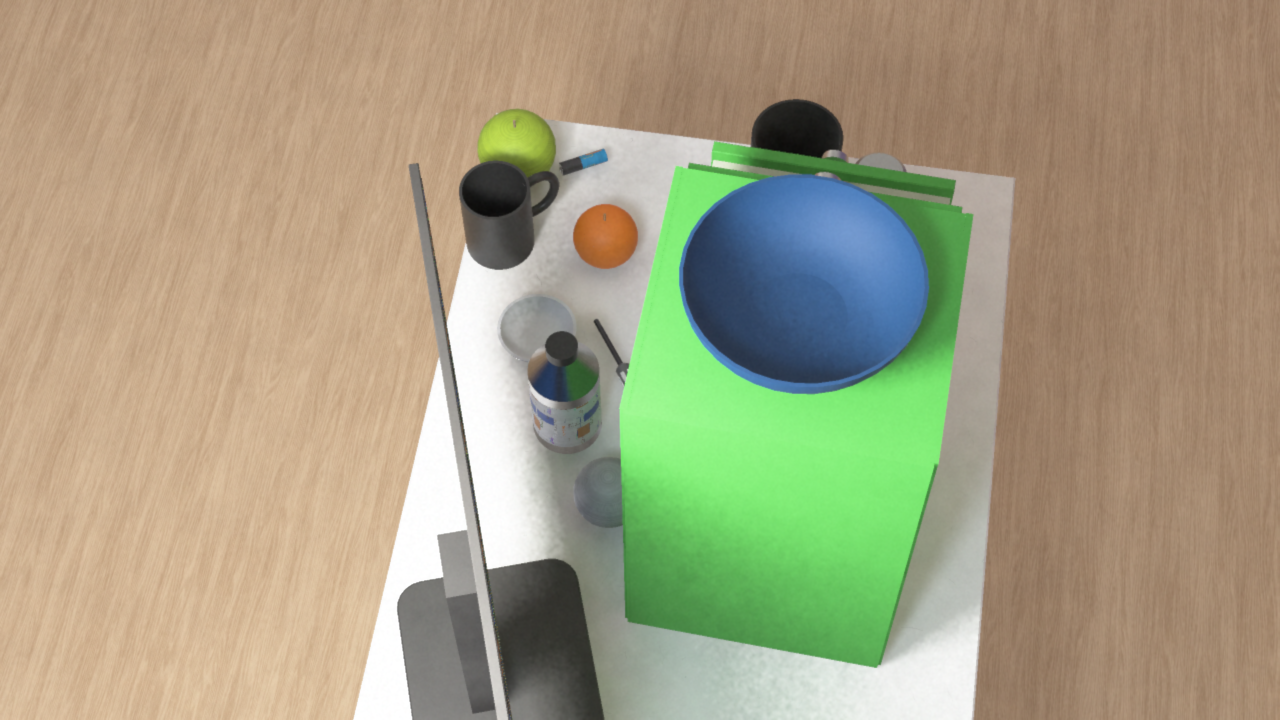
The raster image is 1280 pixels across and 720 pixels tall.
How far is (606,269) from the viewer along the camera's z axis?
203.1 cm

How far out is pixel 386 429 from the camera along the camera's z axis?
8.841 ft

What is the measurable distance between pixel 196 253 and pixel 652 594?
128.8 centimetres

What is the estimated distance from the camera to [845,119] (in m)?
2.94

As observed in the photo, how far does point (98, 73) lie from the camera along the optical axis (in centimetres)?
299.0

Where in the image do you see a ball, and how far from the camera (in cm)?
[600,492], 183.9 cm

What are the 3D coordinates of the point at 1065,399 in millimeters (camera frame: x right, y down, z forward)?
(578, 54, 2714)

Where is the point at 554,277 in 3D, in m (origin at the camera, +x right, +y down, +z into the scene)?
(-0.087, -0.084, 2.027)

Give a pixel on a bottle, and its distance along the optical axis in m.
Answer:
(565, 394), 1.832 m

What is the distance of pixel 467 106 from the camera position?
2.96 m

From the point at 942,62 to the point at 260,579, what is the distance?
1262mm

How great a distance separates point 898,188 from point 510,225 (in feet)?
1.30

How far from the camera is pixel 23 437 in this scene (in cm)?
269.1

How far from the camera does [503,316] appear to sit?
198.1cm

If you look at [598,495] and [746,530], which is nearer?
[746,530]

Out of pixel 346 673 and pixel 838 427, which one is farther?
pixel 346 673

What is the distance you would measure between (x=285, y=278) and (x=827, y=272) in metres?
1.43

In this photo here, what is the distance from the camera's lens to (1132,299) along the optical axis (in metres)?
2.79

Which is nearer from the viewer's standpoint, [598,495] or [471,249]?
[598,495]
